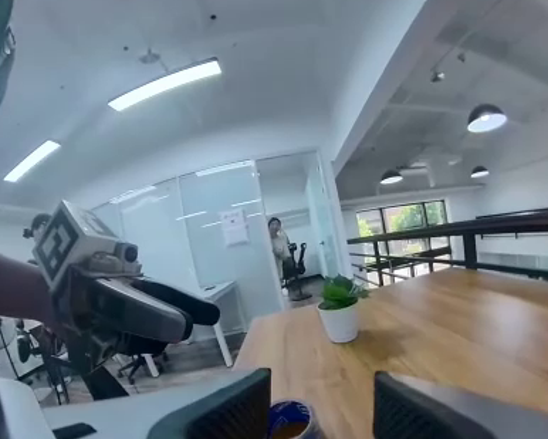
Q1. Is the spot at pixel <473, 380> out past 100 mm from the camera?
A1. yep

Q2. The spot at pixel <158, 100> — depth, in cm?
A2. 296.7 cm

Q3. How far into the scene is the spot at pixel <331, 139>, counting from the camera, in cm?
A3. 305.3 cm

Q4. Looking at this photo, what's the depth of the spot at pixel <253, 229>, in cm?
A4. 304.7 cm

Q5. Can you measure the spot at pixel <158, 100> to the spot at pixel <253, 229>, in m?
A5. 2.347 m

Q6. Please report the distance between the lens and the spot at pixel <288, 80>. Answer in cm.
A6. 307.3 cm

